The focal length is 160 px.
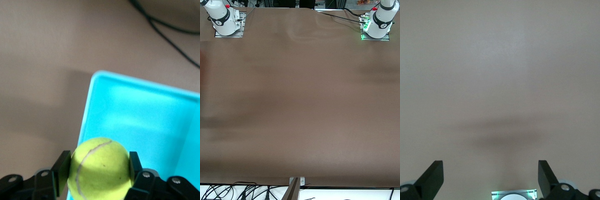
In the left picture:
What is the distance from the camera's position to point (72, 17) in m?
0.289

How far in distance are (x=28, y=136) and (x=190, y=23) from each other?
1.279 feet

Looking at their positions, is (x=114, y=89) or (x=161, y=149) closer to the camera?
(x=114, y=89)

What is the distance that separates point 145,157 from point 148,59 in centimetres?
21.6

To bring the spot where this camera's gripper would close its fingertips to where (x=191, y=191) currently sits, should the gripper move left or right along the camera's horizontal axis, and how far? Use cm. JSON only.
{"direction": "right", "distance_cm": 5.3}

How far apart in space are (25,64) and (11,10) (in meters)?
0.090

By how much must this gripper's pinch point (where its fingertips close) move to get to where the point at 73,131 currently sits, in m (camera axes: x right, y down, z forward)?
(-0.053, 0.003, 0.167)

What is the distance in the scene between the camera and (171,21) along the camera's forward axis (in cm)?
29.9

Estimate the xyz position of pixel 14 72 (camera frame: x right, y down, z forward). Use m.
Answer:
(-0.154, -0.050, 0.302)

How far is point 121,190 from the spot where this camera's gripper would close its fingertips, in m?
0.038

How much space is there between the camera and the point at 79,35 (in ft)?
0.971

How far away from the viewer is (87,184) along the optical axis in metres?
0.132

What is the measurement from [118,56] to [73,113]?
0.141m

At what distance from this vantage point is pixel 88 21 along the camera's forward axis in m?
0.292

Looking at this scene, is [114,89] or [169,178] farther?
[114,89]

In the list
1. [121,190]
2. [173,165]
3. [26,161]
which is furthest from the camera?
[173,165]

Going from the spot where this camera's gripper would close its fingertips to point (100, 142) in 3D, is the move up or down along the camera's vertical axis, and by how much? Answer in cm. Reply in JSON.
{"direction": "up", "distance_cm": 2.0}

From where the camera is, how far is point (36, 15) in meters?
0.286

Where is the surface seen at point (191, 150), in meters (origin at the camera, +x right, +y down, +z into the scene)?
(0.197, 0.109, 0.331)

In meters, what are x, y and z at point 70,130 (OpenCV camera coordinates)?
(-0.059, 0.062, 0.330)

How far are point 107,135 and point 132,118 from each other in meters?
0.063

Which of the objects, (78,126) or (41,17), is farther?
(78,126)

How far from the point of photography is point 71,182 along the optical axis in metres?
0.141

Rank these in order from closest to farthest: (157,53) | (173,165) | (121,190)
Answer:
1. (121,190)
2. (157,53)
3. (173,165)

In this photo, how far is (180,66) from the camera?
31.8cm

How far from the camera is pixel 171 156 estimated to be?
361mm

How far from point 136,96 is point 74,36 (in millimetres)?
166
